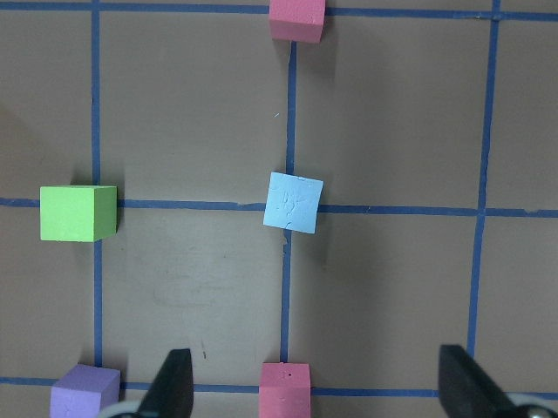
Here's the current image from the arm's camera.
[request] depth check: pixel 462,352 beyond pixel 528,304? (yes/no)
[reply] No.
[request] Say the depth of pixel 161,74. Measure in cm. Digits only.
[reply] 49.2
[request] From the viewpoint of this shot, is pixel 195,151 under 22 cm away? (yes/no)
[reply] No.
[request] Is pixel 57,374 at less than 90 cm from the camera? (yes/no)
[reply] Yes.
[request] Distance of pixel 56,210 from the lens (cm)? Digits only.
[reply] 44.4
